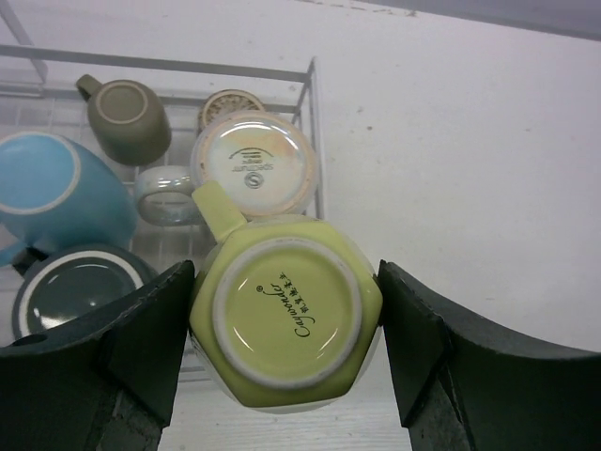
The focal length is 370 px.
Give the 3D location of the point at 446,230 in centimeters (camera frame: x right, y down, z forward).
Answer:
(17.1, 0.3, 44.7)

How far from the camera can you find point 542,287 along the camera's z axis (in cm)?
45.3

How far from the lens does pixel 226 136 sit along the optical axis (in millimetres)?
242

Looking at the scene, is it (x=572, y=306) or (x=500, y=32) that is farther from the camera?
(x=500, y=32)

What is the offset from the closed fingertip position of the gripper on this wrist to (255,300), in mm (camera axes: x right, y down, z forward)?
(-8, -2, -32)

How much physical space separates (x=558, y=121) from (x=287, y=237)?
59.3 centimetres

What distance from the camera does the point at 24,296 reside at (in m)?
0.219

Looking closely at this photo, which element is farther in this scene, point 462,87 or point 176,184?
point 462,87

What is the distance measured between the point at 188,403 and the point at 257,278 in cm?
28.0

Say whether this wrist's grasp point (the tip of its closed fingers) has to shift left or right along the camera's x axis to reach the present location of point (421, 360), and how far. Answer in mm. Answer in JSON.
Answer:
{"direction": "right", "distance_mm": 36}

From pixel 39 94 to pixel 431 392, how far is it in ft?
1.335

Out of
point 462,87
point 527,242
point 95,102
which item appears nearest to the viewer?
point 95,102

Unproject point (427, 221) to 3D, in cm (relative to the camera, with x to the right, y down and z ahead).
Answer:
(14.8, -0.9, 44.5)

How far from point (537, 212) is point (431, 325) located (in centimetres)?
49.2

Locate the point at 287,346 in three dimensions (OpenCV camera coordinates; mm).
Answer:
(-6, 37, 115)

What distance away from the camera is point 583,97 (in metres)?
0.569

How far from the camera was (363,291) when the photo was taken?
12.1 cm

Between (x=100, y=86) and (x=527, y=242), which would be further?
(x=527, y=242)

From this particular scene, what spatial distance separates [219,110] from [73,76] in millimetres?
200

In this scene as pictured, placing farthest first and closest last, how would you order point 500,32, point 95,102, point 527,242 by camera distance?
point 500,32 → point 527,242 → point 95,102

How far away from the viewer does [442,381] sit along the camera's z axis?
70 mm

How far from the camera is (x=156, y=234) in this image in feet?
1.224

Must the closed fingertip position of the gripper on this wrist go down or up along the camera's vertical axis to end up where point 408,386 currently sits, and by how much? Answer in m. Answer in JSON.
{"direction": "down", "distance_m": 0.022}

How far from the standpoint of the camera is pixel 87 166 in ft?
0.791

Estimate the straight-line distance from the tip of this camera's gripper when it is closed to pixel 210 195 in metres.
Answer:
0.054

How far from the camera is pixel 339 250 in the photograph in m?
0.122

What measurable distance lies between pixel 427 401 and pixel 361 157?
387 millimetres
